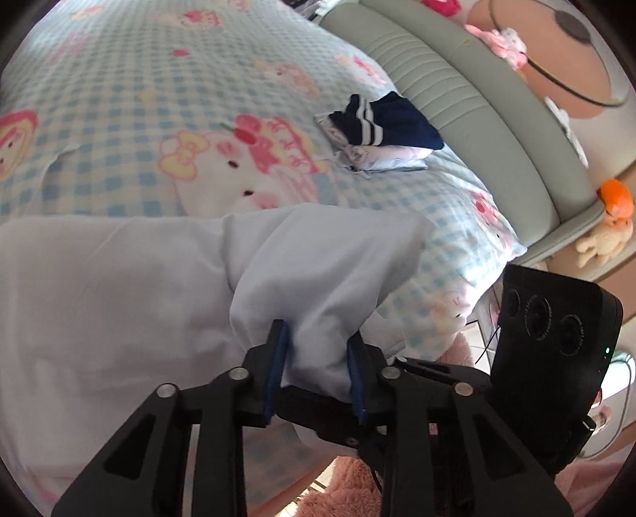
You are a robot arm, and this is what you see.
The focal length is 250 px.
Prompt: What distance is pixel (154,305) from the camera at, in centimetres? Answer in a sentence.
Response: Along the camera's viewing axis, pixel (154,305) is 11.5 cm out.

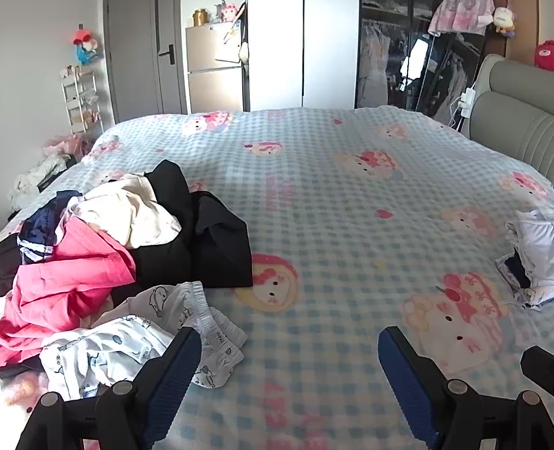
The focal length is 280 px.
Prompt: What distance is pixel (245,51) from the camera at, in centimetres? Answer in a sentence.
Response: Along the camera's viewing axis, pixel (245,51) is 179.9 cm out.

